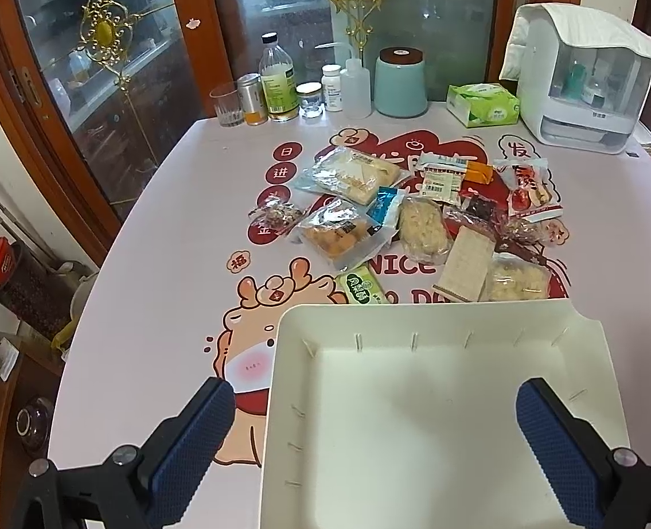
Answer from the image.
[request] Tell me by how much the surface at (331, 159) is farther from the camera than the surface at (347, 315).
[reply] 0.228 m
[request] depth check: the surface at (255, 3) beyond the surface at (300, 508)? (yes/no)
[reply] Yes
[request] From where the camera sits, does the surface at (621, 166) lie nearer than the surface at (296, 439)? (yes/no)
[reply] No
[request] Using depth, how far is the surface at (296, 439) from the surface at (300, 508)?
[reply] 0.071 m
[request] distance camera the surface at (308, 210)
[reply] 0.534 m
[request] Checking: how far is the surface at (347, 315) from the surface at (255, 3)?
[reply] 0.689 m
